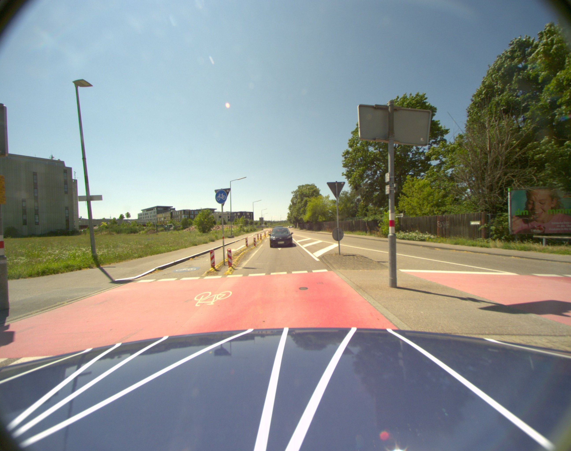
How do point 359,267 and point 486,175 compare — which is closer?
point 359,267

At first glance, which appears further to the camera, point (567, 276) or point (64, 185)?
point (64, 185)

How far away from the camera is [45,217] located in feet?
212

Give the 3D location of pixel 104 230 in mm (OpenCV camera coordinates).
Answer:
(-58366, 841, 64459)

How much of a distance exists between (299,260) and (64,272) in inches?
362

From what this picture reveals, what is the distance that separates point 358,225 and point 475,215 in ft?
49.6

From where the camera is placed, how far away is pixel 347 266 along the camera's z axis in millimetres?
7196

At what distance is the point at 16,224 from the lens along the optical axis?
60.4 meters

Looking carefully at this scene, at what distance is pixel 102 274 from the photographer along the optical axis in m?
7.62

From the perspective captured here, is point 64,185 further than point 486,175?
Yes

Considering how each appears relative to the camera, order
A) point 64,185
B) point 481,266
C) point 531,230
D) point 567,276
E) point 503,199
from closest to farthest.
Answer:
1. point 567,276
2. point 481,266
3. point 531,230
4. point 503,199
5. point 64,185

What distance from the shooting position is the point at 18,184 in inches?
2391

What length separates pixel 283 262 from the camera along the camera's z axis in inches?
357

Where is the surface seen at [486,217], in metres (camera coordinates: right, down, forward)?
(12.17, -0.59, 12.18)

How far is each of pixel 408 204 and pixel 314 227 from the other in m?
32.4

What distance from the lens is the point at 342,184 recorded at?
345 inches

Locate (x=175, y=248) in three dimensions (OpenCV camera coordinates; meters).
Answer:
(-7.85, 1.49, 14.15)

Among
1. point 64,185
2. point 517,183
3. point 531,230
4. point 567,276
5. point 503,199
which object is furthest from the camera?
point 64,185

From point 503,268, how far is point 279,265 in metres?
8.15

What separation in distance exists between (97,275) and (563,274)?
15492mm

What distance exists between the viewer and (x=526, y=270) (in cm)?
667

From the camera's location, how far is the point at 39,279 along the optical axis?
7.07m

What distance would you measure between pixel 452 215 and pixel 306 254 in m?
11.6
